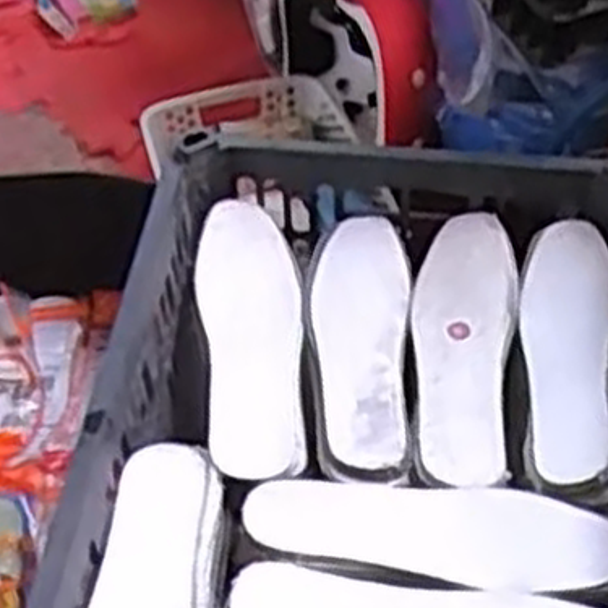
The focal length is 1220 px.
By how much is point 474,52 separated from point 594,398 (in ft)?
1.32

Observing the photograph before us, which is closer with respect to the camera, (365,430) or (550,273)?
(365,430)

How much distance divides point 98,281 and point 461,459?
0.45 metres

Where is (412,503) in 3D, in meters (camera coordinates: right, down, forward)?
(0.067, 0.123, 0.747)

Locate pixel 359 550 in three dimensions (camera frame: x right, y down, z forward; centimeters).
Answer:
(3.3, 14.7, 72.2)

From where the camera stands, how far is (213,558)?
73.7 cm

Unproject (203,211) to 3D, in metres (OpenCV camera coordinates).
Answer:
(-0.074, -0.068, 0.909)

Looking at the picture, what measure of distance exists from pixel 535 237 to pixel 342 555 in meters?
0.30

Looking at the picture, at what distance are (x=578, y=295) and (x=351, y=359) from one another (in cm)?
16.7

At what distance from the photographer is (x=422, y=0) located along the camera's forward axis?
1212 mm

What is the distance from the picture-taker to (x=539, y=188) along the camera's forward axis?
88.7 centimetres

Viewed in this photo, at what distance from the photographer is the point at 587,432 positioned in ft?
2.49

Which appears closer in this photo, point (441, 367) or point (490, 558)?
point (490, 558)

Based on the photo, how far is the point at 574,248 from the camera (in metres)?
0.88

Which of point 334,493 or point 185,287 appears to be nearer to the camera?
point 334,493

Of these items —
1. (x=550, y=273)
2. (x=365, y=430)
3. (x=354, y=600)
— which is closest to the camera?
(x=354, y=600)

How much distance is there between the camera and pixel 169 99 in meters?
1.26

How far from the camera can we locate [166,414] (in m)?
0.86

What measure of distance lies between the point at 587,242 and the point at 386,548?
0.29 metres

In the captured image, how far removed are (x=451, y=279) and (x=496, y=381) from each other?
3.65 inches

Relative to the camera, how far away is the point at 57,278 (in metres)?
1.09

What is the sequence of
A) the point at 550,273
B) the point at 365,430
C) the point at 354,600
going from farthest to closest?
the point at 550,273 → the point at 365,430 → the point at 354,600

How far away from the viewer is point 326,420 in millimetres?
790
